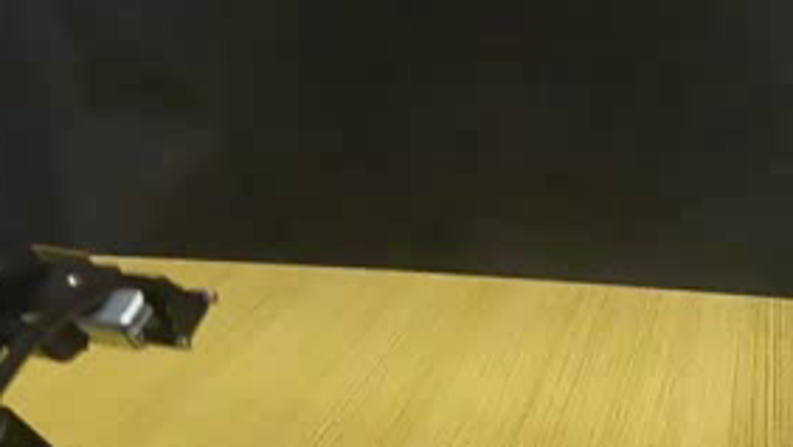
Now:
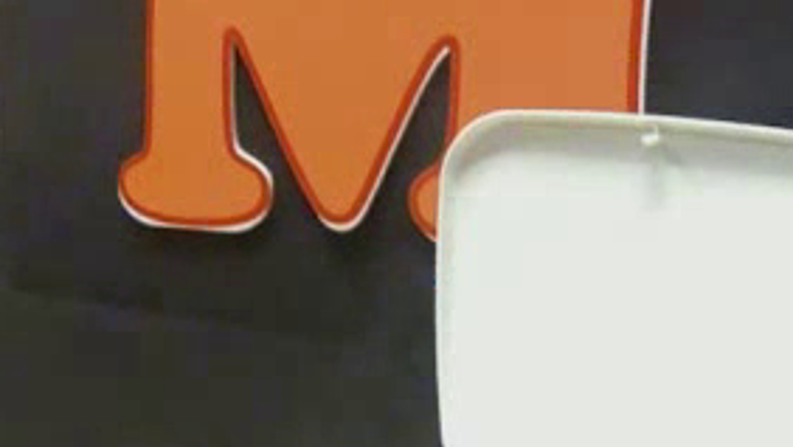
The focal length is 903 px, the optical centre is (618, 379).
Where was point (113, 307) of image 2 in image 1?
out of view
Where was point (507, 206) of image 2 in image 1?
out of view
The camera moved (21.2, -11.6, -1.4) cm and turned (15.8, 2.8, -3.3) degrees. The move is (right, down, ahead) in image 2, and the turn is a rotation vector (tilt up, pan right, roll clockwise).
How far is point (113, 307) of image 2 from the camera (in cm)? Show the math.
Match in image 1: out of view, so can't triangulate
Estimated depth ≈ 52.3 cm
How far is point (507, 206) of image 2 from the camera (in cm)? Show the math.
Match in image 1: out of view, so can't triangulate
Estimated depth ≈ 35.1 cm
